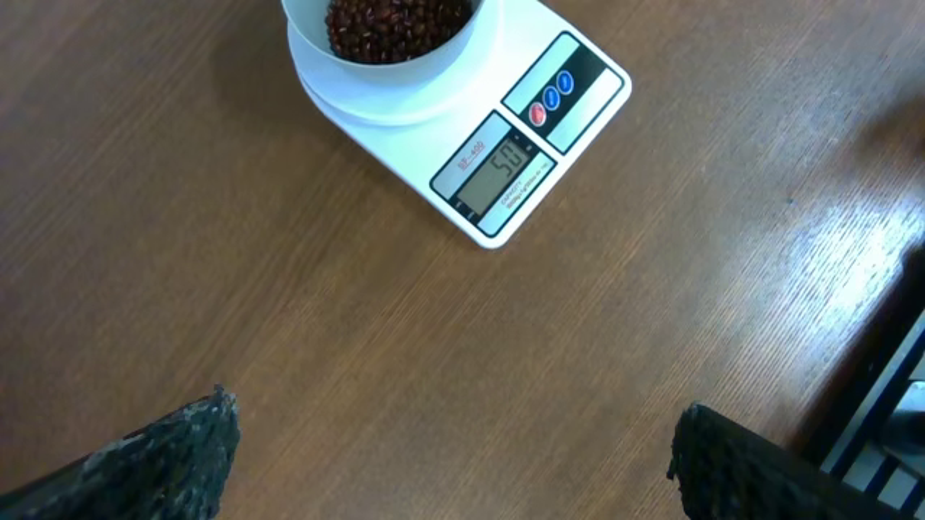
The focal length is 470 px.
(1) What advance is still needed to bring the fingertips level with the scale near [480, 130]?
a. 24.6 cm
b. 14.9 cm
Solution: a
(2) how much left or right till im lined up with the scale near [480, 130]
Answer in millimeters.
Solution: right: 11 mm
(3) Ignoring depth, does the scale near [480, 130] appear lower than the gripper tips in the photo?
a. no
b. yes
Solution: a
